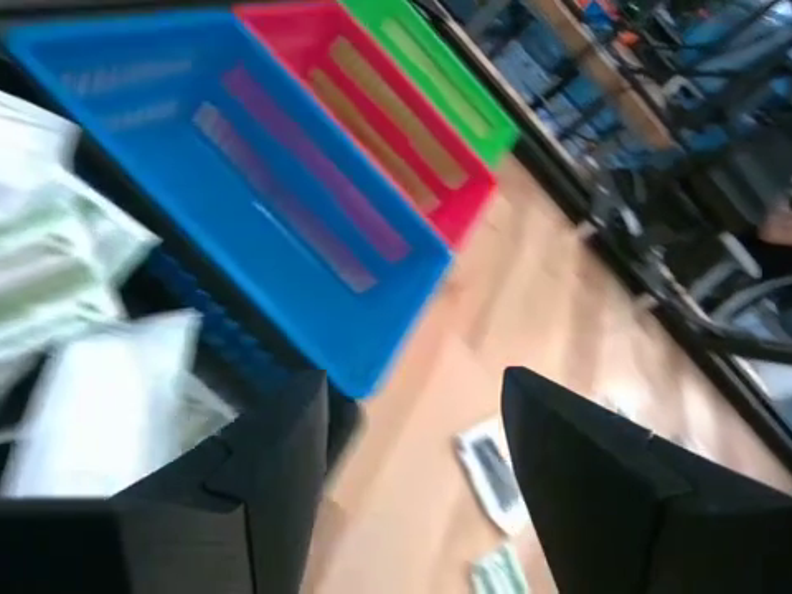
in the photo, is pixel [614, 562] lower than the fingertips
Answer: Yes.
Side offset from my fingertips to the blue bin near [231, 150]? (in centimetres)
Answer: 7.9 cm left, approximately.
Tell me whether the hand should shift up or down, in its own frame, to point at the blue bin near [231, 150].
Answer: The gripper should go up.
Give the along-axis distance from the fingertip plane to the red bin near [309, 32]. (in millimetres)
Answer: 258 mm from the fingertips.
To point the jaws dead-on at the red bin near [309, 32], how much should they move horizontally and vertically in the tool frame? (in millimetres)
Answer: You'd move 47 mm left and 99 mm up.
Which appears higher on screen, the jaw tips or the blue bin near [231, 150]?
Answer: In the 2D image, the blue bin near [231, 150] appears higher than the jaw tips.
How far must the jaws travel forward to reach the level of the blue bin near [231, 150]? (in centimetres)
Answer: 17.7 cm or so.
